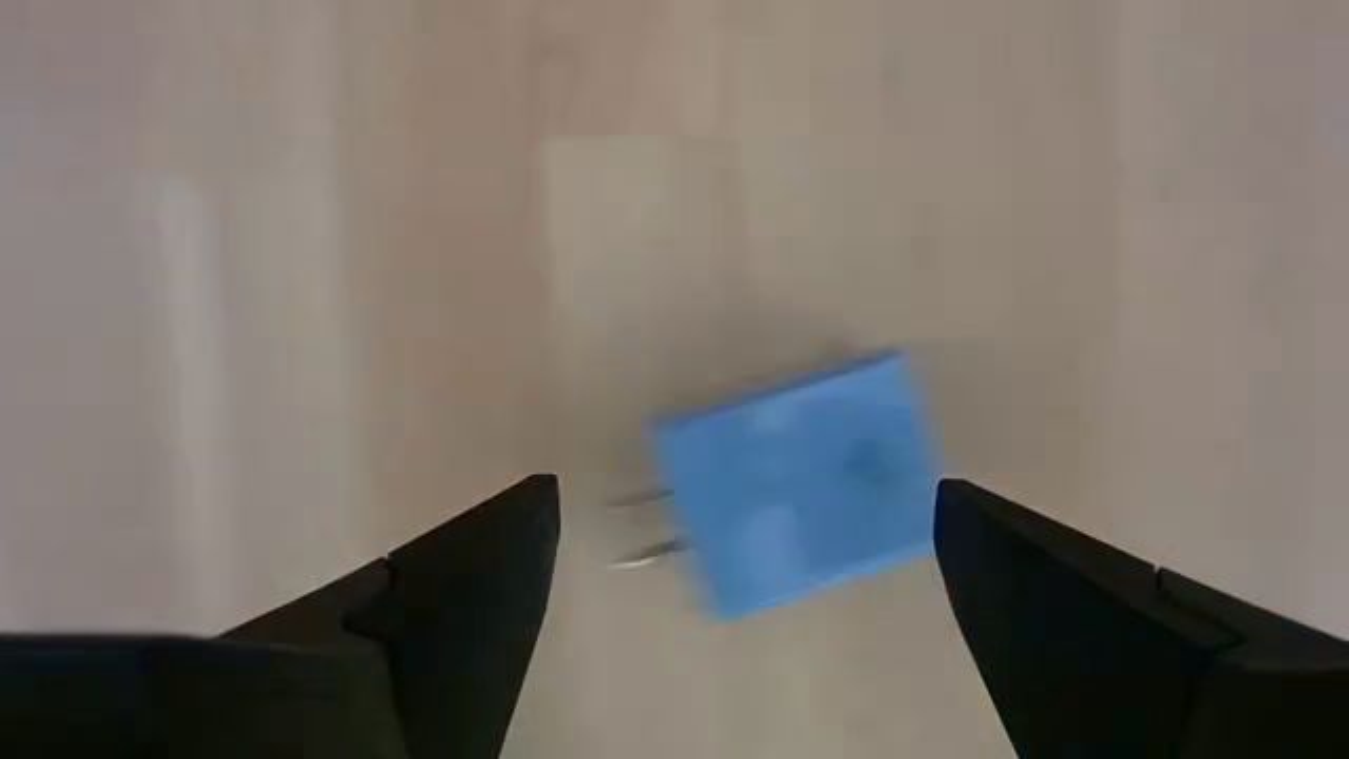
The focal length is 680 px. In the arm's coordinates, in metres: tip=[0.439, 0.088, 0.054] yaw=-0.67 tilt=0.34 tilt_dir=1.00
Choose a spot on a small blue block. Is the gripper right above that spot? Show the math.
Small blue block: at (797, 483)
Going straight down, the gripper lands at: (735, 474)
Gap right in the image ≈ 0.013 m
Gap up in the image ≈ -0.002 m
Image right, in the arm's axes = (cos(yaw), sin(yaw)) = (cos(-0.67), sin(-0.67)) = (0.784, -0.621)
Image up, in the arm's axes = (-sin(yaw), cos(yaw)) = (0.621, 0.784)
Move = gap right × image right + gap up × image up = 0.013 × (0.784, -0.621) + (-0.002) × (0.621, 0.784) = (0.009, -0.010) m
Goal = tip + move = (0.439, 0.088) + (0.009, -0.010) = (0.448, 0.078) m
Length of the move = √(0.009² + (-0.010)²) = 0.013 m
Lined up (within 0.02 m)? 0.013 < 0.02, so yes
